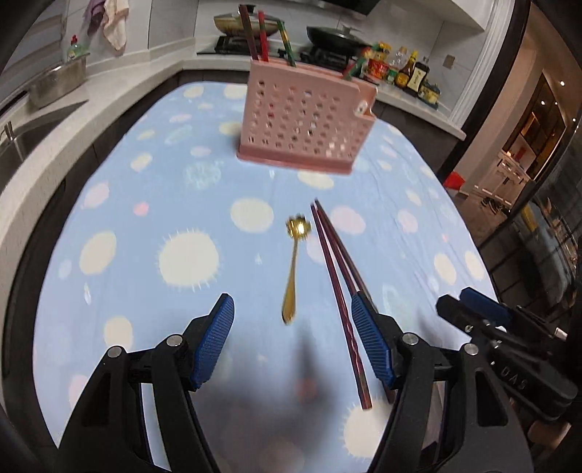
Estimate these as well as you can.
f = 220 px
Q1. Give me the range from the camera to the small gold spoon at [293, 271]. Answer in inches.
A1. 8.7 in.

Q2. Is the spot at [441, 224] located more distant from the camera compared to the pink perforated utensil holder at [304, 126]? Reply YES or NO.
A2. YES.

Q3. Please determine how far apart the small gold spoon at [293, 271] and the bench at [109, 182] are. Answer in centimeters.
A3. 27.0 cm.

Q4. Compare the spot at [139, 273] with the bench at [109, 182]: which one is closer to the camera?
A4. The spot at [139, 273].

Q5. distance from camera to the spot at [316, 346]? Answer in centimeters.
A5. 18.0 cm.

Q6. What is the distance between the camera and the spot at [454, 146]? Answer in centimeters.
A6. 89.7 cm.

